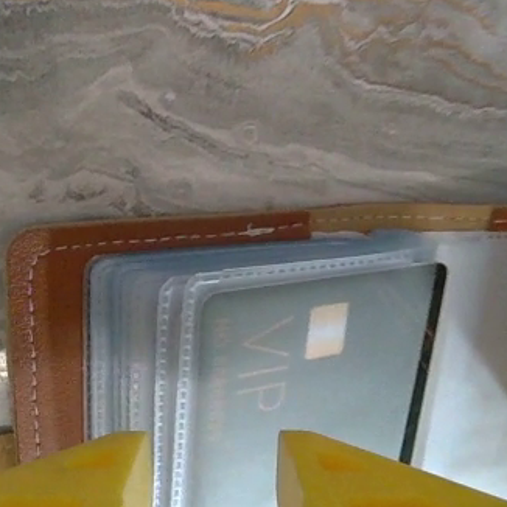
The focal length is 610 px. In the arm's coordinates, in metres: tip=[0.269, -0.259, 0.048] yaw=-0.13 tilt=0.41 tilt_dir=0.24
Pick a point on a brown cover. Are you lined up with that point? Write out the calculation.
Brown cover: at (50, 257)
Where the gripper would land: (174, 403)
Offset right in the image ≈ -0.019 m
Offset up in the image ≈ 0.027 m
Image right, in the arm's axes = (cos(yaw), sin(yaw)) = (cos(-0.13), sin(-0.13)) = (0.992, -0.130)
Image up, in the arm's axes = (-sin(yaw), cos(yaw)) = (0.130, 0.992)
Move = offset right · image right + offset up · image up = -0.019 · (0.992, -0.130) + 0.027 · (0.130, 0.992) = (-0.015, 0.029) m
New position = tip + move = (0.269, -0.259) + (-0.015, 0.029) = (0.254, -0.230) m
Length of the move = √((-0.015)² + 0.029²) = 0.033 m
Lined up (within 0.02 m)? 0.033 ≥ 0.02, so no
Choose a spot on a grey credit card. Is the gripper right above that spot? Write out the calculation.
Grey credit card: at (324, 355)
Where the gripper would land: (174, 403)
Offset right in the image ≈ 0.031 m
Offset up in the image ≈ 0.003 m
Image right, in the arm's axes = (cos(yaw), sin(yaw)) = (cos(-0.13), sin(-0.13)) = (0.992, -0.130)
Image up, in the arm's axes = (-sin(yaw), cos(yaw)) = (0.130, 0.992)
Move = offset right · image right + offset up · image up = 0.031 · (0.992, -0.130) + 0.003 · (0.130, 0.992) = (0.031, -0.001) m
New position = tip + move = (0.269, -0.259) + (0.031, -0.001) = (0.300, -0.260) m
Length of the move = √(0.031² + (-0.001)²) = 0.031 m
Lined up (within 0.02 m)? 0.031 ≥ 0.02, so no
